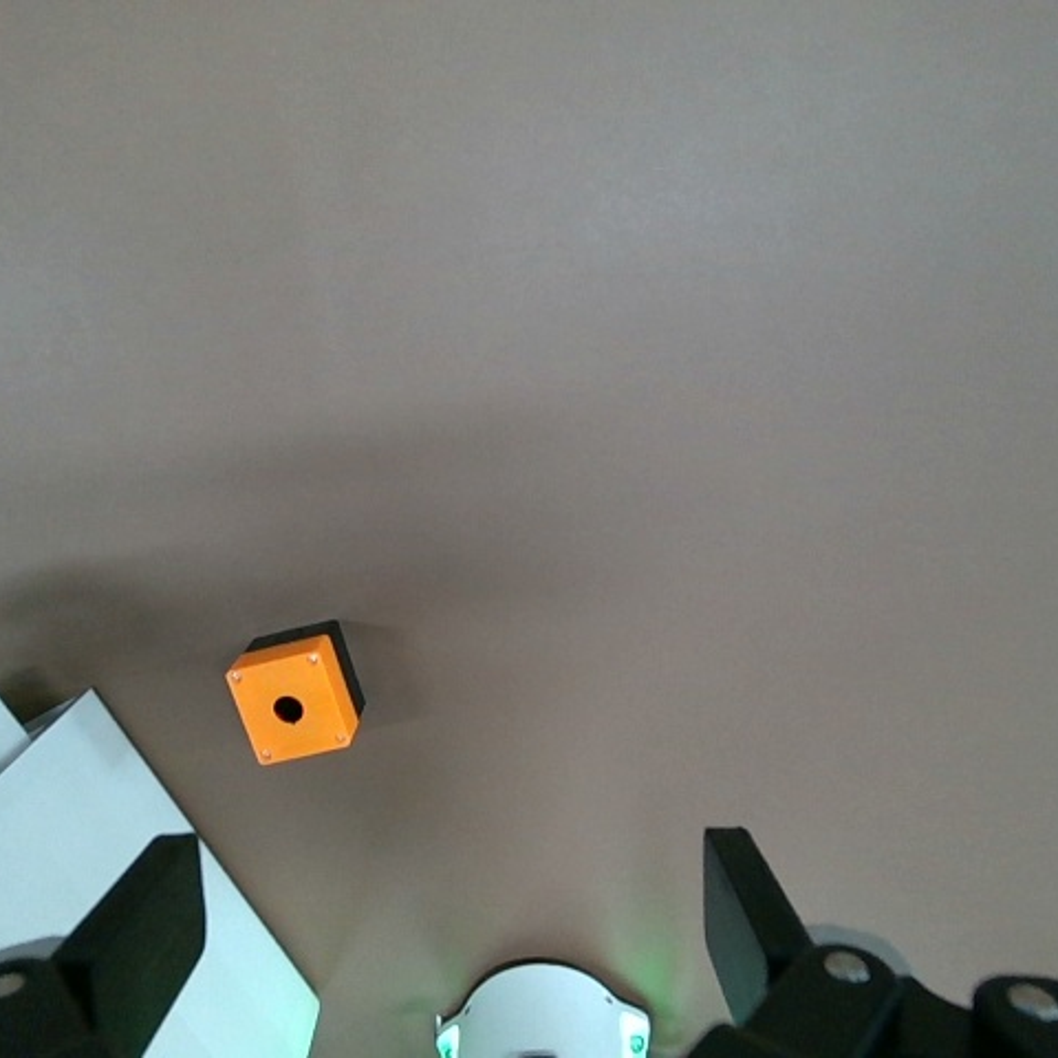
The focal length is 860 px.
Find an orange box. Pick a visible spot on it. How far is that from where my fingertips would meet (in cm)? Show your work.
Where the fingertips would meet: at (453, 843), depth: about 16.4 cm
Orange box: at (296, 693), depth: about 60.9 cm
Forward = object depth - fingertip depth = 60.9 - 16.4 = 44.5 cm
Right of the fingertips: about -14.2 cm
Down from the fingertips: about 5.5 cm
Straight-line distance = sqrt(forward^2 + right^2 + down^2) = sqrt(44.5^2 + (-14.2)^2 + 5.5^2) = 47.0 cm
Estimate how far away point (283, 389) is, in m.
0.613
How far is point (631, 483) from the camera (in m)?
0.624
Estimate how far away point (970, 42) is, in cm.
53.8
